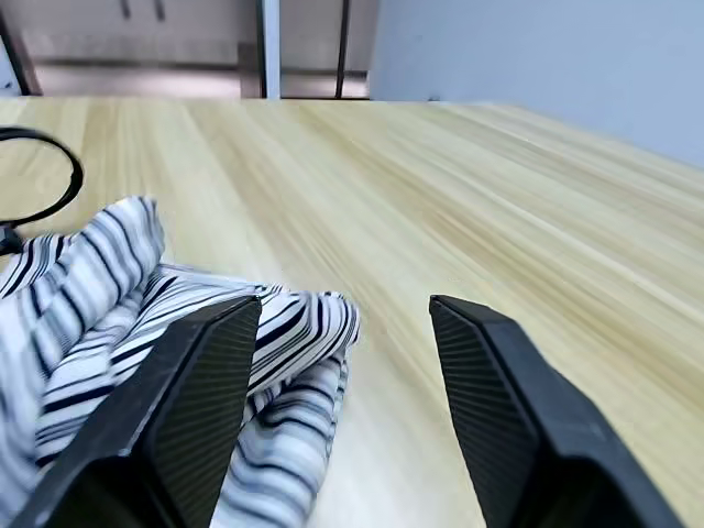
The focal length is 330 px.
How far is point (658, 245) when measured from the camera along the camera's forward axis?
347 mm

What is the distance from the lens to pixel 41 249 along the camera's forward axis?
0.636ft

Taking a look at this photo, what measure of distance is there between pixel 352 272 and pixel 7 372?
195mm

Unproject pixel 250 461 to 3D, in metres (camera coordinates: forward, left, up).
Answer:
(0.139, 0.042, -0.074)

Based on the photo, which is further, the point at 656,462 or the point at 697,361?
the point at 697,361

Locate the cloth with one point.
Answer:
[129,342]

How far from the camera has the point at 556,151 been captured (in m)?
0.575

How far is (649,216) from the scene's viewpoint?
1.324 feet

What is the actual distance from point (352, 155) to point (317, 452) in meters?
0.403

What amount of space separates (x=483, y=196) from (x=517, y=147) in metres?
0.244

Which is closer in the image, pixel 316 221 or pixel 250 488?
pixel 250 488

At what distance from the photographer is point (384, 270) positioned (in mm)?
269

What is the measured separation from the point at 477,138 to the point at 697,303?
0.427 meters

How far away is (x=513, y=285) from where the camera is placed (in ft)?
0.883

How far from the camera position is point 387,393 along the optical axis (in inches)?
6.88

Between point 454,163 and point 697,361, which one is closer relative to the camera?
point 697,361

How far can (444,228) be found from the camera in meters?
0.332

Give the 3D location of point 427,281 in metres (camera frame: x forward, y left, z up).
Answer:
(0.263, -0.060, 0.001)
